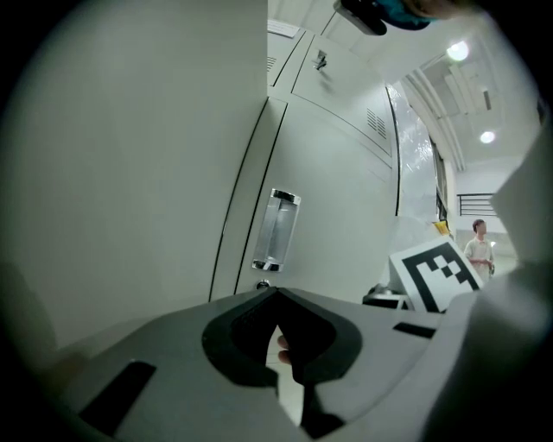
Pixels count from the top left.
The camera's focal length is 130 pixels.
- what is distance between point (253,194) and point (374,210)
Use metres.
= 0.22
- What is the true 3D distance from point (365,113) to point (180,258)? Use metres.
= 0.45
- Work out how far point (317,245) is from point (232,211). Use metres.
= 0.13
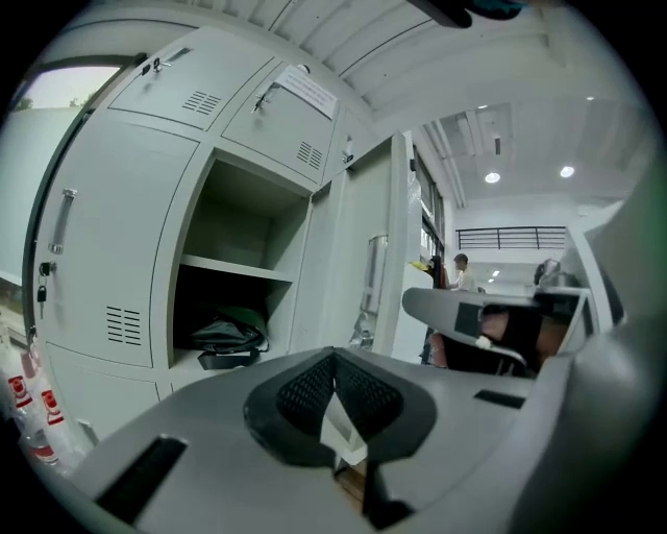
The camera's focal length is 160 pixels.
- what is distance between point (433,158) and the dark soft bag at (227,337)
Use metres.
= 5.46
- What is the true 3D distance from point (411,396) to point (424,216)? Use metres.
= 4.12
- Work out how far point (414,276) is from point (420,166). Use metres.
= 4.55
